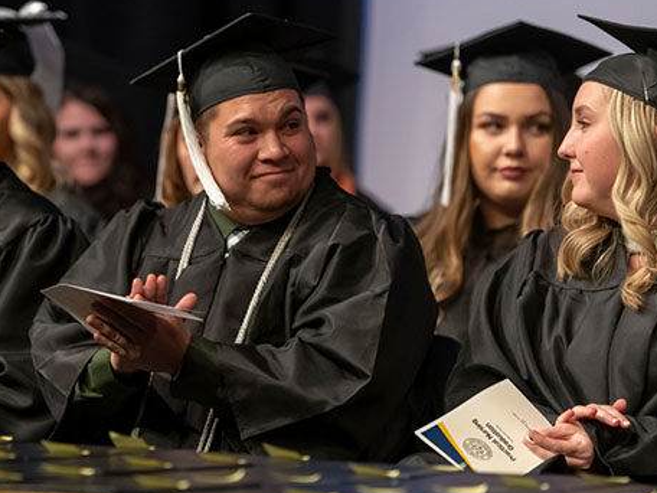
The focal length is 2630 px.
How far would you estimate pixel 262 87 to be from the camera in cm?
617

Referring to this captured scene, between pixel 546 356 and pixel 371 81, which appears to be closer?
pixel 546 356

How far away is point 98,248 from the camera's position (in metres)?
6.45

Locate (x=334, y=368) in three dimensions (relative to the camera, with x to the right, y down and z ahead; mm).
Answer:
(14, 265, 5720)

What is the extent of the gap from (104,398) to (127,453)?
114 cm

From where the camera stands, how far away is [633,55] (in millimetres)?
5809

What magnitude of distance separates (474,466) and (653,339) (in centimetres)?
47

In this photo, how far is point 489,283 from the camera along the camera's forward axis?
620cm

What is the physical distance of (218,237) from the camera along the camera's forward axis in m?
6.28

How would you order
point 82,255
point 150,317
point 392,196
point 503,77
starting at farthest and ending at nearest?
1. point 392,196
2. point 503,77
3. point 82,255
4. point 150,317

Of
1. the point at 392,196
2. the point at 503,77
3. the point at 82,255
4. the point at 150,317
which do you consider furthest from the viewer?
the point at 392,196

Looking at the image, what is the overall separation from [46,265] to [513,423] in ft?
5.55

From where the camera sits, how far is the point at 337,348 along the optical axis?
18.7 ft

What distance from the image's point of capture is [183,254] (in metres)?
6.27

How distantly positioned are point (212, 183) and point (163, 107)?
22.1ft

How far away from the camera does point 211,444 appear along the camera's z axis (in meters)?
5.88

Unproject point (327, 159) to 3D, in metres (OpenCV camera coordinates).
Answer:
(0.00, -0.33, 9.98)

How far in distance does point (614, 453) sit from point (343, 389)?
691 millimetres

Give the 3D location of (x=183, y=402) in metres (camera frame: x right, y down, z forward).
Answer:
(-0.33, 0.36, 6.02)

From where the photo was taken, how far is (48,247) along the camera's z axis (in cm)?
685

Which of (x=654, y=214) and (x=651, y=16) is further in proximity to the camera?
(x=651, y=16)

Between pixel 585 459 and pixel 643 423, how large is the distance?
0.14 m

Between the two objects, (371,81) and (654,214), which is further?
(371,81)
